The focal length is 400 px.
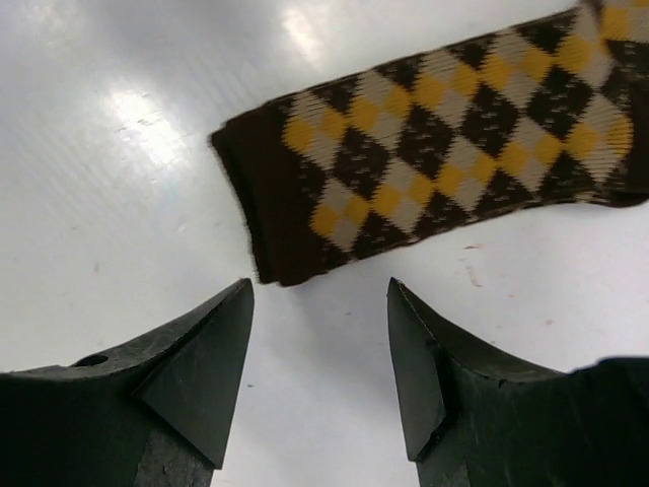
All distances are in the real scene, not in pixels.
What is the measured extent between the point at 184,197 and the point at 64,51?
75 mm

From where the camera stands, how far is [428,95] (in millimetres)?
169

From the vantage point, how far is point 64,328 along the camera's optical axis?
0.194m

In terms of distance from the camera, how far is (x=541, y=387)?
4.2 cm

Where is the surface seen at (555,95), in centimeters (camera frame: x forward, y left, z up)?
(17.0, -9.6, 6.3)

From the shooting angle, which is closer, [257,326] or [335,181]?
[335,181]

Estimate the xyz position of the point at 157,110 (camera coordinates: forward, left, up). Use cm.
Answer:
(17.2, 7.6, 5.7)

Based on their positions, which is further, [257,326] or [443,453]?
[257,326]

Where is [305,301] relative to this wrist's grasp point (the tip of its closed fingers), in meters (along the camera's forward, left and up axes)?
(0.050, 0.008, -0.012)

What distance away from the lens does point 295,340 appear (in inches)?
8.04

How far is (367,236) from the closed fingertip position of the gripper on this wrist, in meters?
0.046

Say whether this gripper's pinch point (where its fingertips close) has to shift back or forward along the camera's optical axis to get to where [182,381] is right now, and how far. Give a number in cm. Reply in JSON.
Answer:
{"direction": "back", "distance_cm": 6.8}

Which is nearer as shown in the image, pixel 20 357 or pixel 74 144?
pixel 74 144

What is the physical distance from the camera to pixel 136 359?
0.075 metres

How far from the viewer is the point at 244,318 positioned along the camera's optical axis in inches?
5.32

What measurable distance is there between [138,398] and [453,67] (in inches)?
6.50

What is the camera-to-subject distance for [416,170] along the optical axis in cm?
17.7

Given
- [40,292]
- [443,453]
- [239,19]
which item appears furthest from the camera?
[40,292]

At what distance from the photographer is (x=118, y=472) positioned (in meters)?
0.064

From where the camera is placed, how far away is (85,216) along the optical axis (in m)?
0.181

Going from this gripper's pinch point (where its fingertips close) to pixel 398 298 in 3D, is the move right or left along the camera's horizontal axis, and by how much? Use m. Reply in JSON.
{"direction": "right", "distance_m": 0.025}

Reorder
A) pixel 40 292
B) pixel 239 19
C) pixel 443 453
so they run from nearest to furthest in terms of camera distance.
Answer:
pixel 443 453 → pixel 239 19 → pixel 40 292

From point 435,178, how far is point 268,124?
0.077 m

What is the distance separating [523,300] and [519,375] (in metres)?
0.159

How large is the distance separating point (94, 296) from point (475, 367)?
7.27 inches

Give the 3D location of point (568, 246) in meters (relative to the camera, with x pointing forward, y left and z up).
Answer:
(0.202, -0.120, -0.002)

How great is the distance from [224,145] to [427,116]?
8.8 cm
